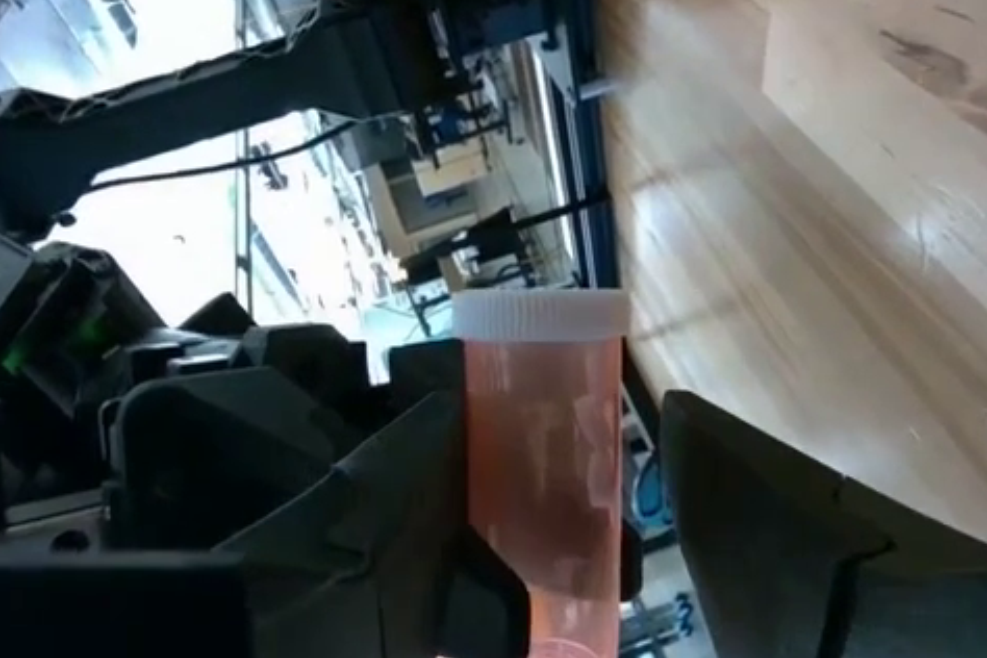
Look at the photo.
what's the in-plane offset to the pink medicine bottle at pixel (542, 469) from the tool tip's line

0.6 cm left and 0.1 cm down

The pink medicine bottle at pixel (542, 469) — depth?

about 9.9 cm

